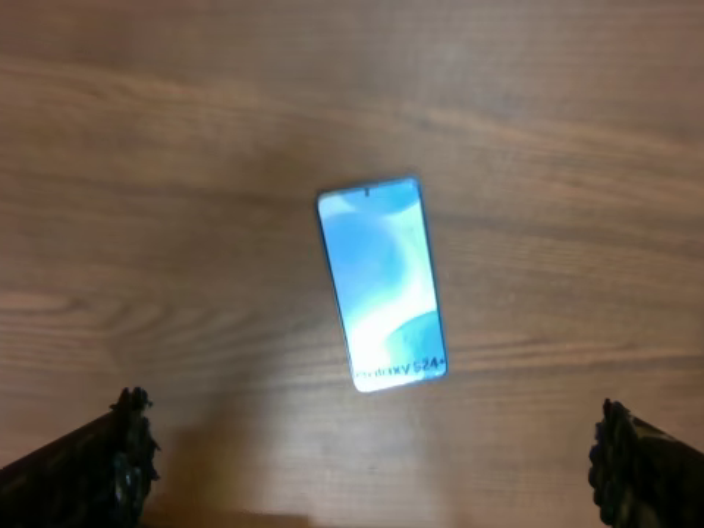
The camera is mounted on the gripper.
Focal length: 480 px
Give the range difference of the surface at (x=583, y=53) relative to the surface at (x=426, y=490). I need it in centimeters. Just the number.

-9.5

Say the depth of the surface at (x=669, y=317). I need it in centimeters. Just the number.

36.6

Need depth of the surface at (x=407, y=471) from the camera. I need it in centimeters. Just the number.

40.4

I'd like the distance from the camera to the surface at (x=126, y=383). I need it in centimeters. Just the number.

38.3

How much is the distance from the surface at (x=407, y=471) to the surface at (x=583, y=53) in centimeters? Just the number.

35.1

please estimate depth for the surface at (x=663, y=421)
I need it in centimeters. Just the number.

39.2

